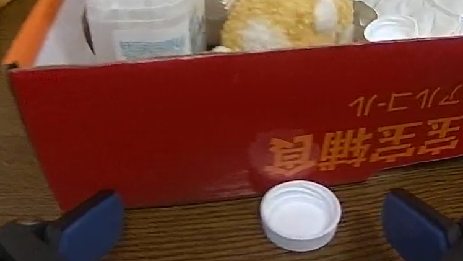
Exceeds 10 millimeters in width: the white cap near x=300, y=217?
yes
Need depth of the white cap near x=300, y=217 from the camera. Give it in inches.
~6.6 inches
